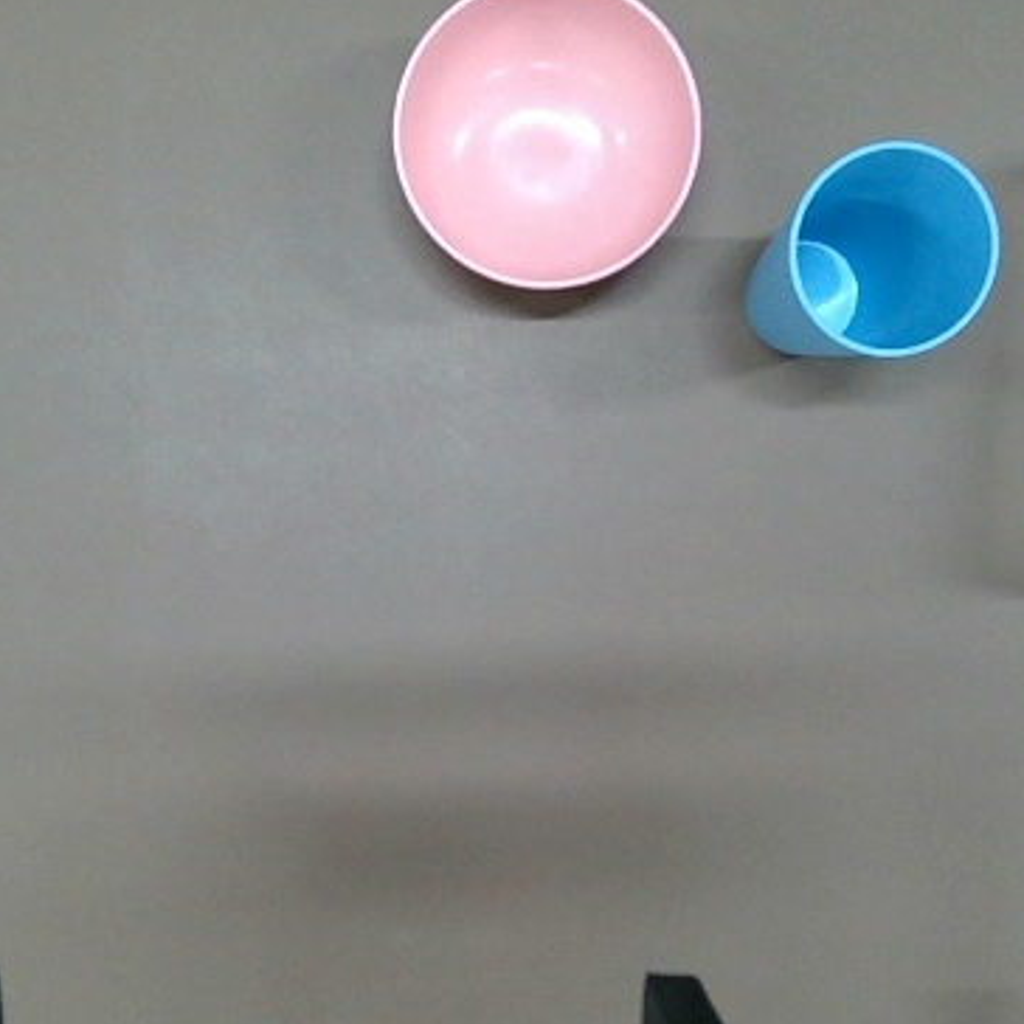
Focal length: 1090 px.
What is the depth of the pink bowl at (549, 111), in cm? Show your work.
Actual size ≈ 13.4 cm
Opposite edges: (395, 130), (699, 130)
Size in the image = 699 − 395 = 304 px
Depth = focal length × actual size / size in the image = 1090 × 13.4 / 304 = 48.0 cm
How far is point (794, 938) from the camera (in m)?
0.562
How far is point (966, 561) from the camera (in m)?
0.542
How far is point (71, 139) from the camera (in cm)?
52.7
